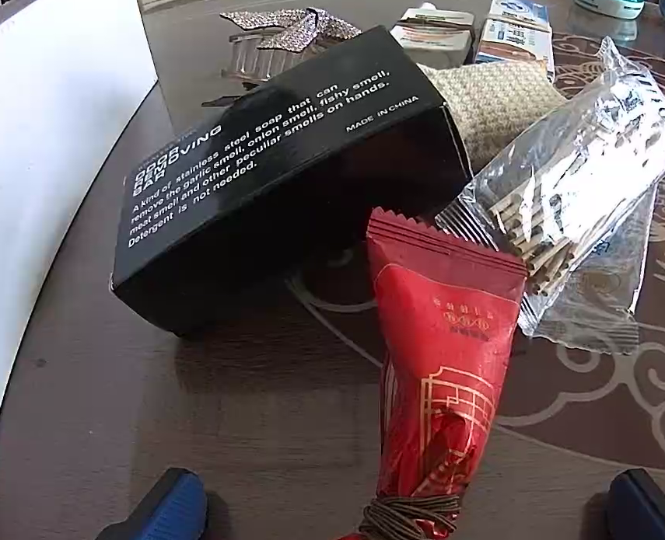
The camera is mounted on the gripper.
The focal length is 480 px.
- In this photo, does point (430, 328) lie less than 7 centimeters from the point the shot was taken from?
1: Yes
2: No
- 2: No
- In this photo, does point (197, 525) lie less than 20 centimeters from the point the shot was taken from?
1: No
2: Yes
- 2: Yes
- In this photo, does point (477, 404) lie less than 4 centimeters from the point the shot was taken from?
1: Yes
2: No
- 2: No
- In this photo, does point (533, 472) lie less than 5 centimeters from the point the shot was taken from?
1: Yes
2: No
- 2: No
